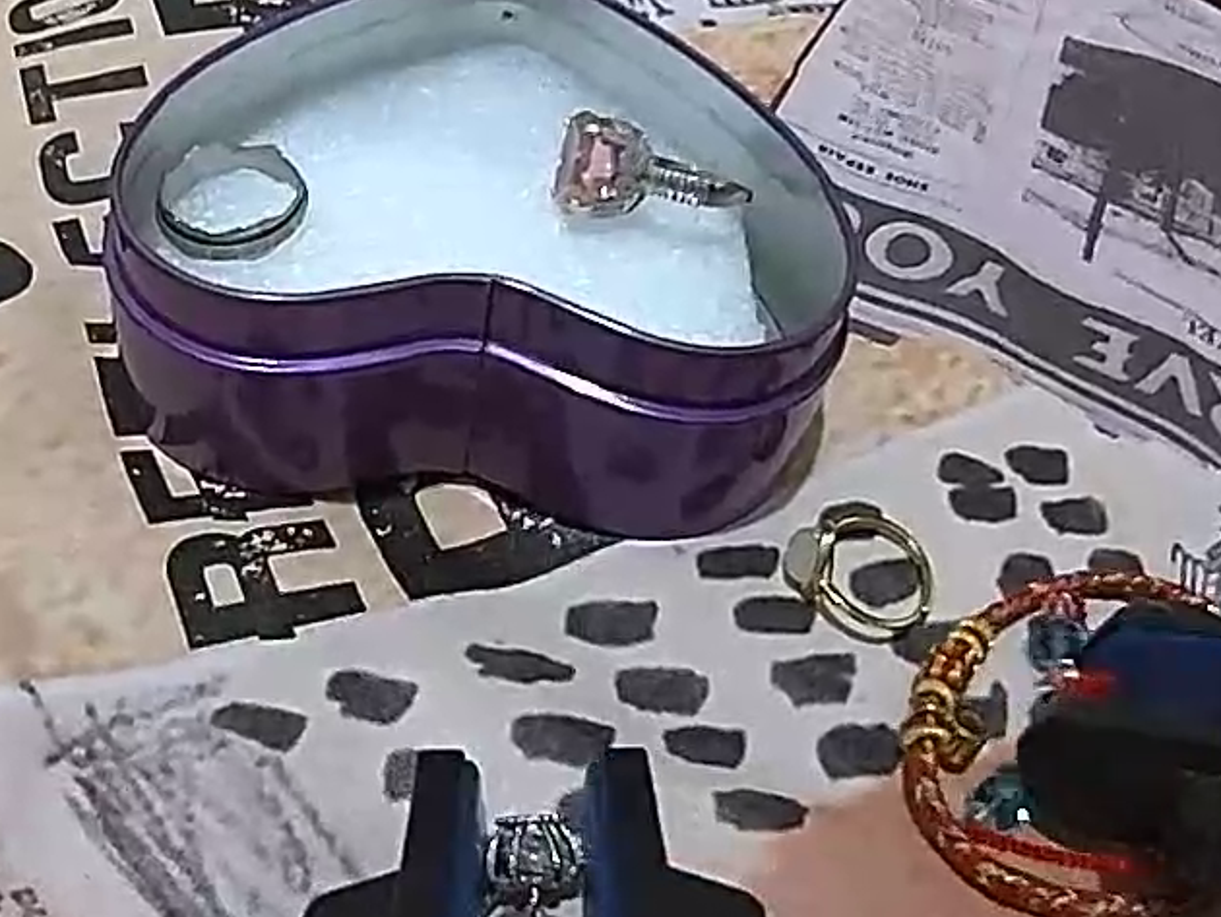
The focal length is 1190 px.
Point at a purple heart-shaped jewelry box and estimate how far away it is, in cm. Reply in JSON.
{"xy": [520, 390], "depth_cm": 14.7}
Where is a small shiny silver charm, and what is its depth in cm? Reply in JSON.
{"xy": [607, 163], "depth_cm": 16.8}
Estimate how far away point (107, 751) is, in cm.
12.3
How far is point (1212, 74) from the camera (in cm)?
26.2
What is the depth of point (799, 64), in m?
0.239
